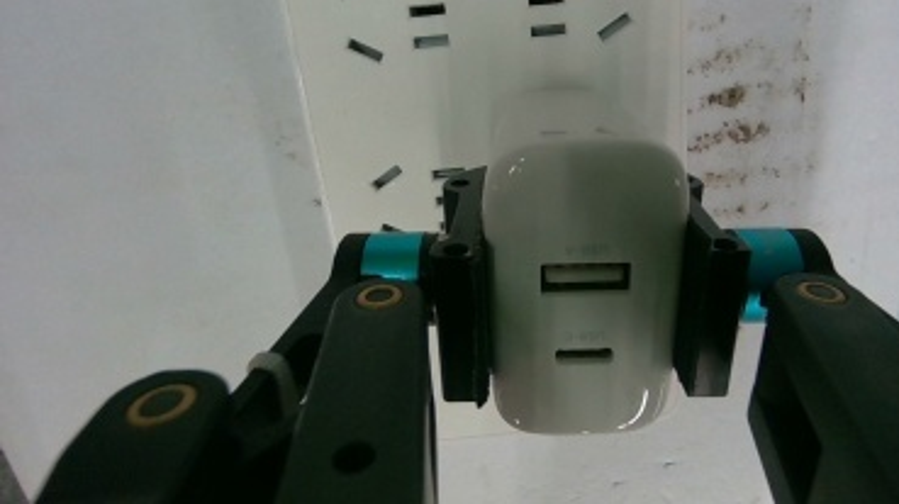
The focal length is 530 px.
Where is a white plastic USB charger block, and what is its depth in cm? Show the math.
Pixel: (585, 191)
Opposite edges: (493, 261), (680, 261)
Size in pixels = 680 - 493 = 187 px
Real size ≈ 3.0 cm
Distance = focal length × real size / size in pixels = 530 × 3.0 / 187 = 8.5 cm
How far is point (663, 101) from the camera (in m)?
0.119
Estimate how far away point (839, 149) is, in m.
0.155
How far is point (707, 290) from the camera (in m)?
0.081
